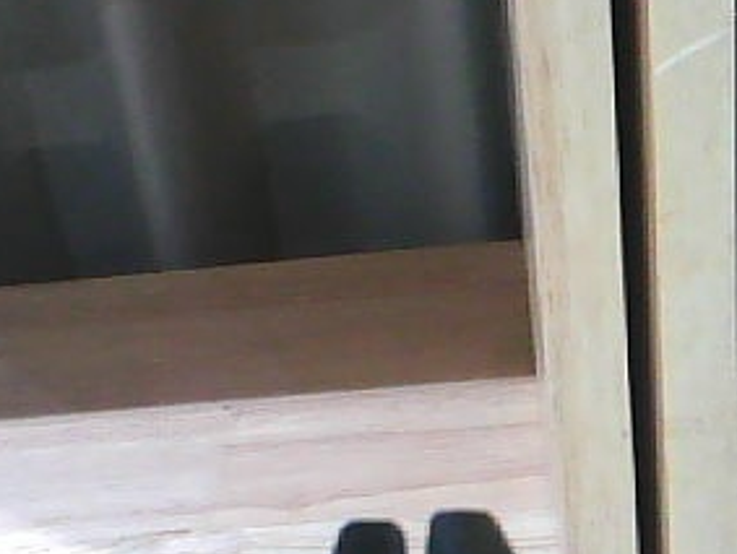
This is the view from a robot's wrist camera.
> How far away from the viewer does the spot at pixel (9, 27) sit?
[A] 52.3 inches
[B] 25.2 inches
B
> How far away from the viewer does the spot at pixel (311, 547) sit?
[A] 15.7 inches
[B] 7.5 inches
A
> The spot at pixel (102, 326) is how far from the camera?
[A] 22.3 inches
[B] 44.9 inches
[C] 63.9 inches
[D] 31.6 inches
A
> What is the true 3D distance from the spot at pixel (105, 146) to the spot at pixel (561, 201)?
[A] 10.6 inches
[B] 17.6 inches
B
